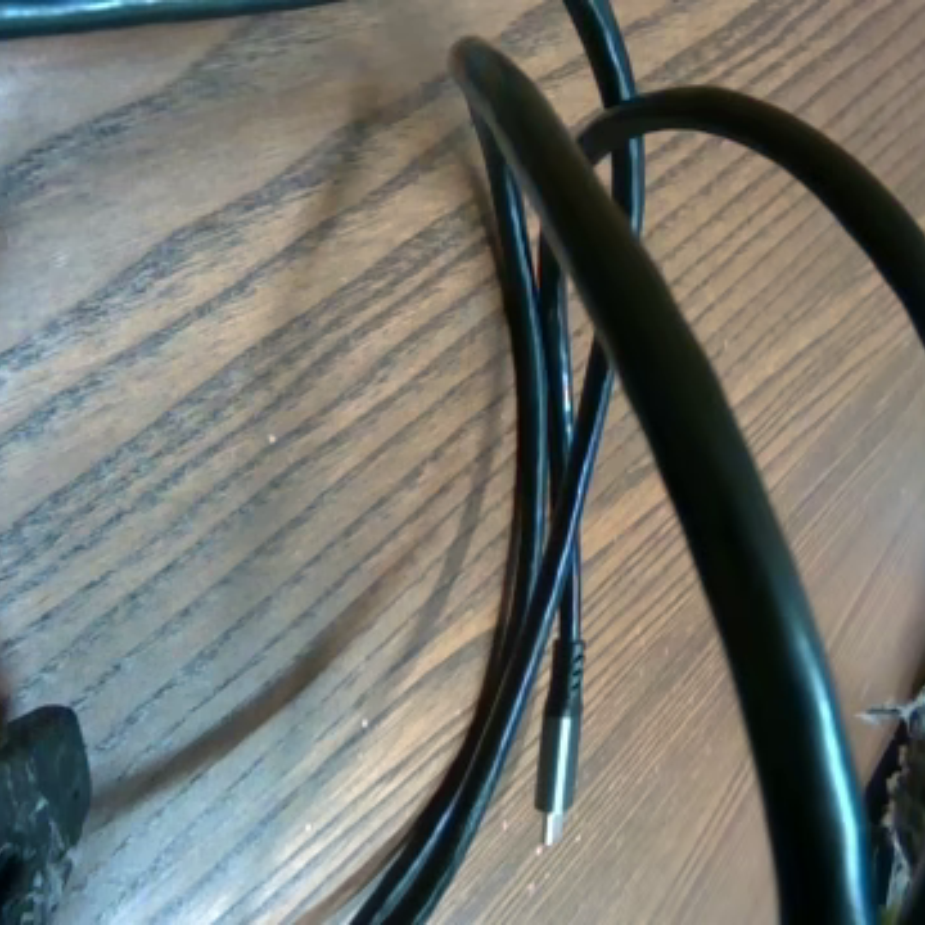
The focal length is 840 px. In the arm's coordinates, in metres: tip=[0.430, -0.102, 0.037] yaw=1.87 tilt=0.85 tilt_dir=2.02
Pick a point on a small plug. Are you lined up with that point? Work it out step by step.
Small plug: at (561, 723)
Spot straight below the gripper: (261, 614)
Error right in the image: about 0.063 m
Error up in the image: about -0.050 m
Image right, in the arm's axes = (cos(yaw), sin(yaw)) = (cos(1.87), sin(1.87)) = (-0.295, 0.956)
Image up, in the arm's axes = (-sin(yaw), cos(yaw)) = (-0.956, -0.295)
Move = error right * image right + error up * image up = 0.063 * (-0.295, 0.956) + (-0.050) * (-0.956, -0.295) = (0.029, 0.075) m
Target = tip + move = (0.430, -0.102) + (0.029, 0.075) = (0.459, -0.027) m
Length of the move = sqrt(0.029^2 + 0.075^2) = 0.080 m
Lined up (within 0.02 m)? 0.080 >= 0.02, so no
